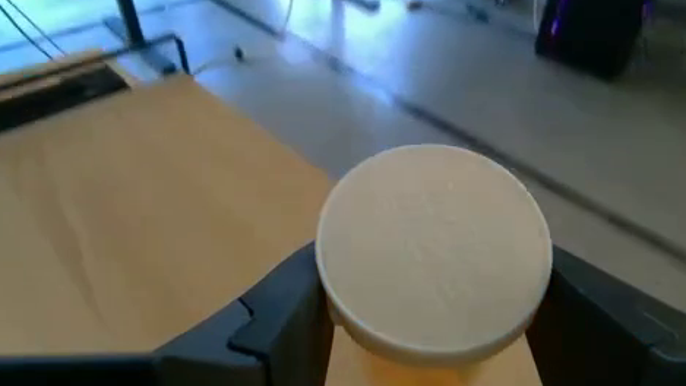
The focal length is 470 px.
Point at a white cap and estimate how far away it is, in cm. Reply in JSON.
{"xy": [435, 252], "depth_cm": 8.2}
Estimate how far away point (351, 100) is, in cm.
205.5
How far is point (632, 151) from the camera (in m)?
1.934
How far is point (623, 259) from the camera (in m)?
1.503
